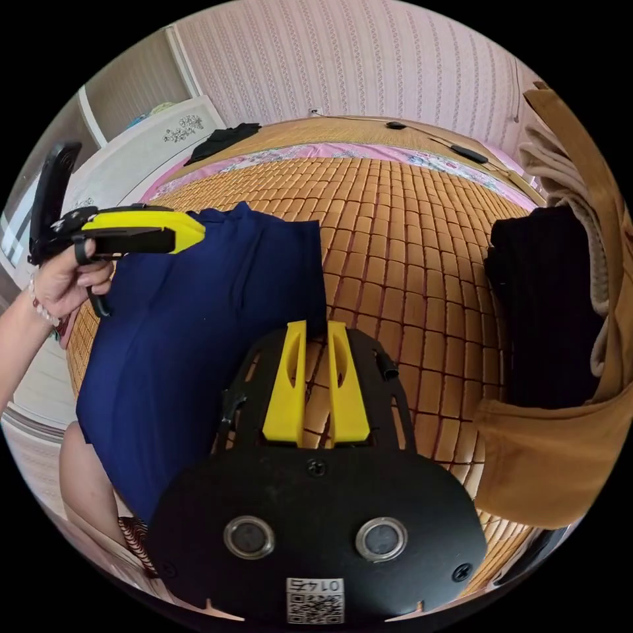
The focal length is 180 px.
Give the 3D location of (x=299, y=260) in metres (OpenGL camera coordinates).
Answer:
(-0.020, 0.071, -0.202)

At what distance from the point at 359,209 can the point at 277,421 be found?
0.278 metres

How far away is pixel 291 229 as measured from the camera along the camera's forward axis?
22.3cm

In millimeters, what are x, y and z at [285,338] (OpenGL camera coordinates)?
(-17, -8, -100)

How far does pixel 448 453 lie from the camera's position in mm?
109

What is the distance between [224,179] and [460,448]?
0.708 metres

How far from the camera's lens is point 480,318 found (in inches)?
5.88

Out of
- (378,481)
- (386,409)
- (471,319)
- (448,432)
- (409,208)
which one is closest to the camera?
(378,481)

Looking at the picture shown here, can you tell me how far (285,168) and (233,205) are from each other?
164 millimetres

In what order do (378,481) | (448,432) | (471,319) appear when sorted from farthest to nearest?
1. (471,319)
2. (448,432)
3. (378,481)

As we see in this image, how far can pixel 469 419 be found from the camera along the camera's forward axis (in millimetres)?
117

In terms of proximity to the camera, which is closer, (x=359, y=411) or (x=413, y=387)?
(x=359, y=411)

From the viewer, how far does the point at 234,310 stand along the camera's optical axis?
19.2cm

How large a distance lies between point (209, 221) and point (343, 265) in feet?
0.857

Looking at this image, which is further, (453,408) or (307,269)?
(307,269)

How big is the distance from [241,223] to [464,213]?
0.355m

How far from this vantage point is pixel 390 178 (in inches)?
10.72

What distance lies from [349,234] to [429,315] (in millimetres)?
136

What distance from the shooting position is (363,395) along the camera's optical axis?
7.1cm

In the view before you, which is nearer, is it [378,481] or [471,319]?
[378,481]

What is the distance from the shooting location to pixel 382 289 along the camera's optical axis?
0.179 meters

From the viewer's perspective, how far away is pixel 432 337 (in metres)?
0.152

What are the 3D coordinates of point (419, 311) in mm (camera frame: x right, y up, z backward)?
(99, 11, -163)
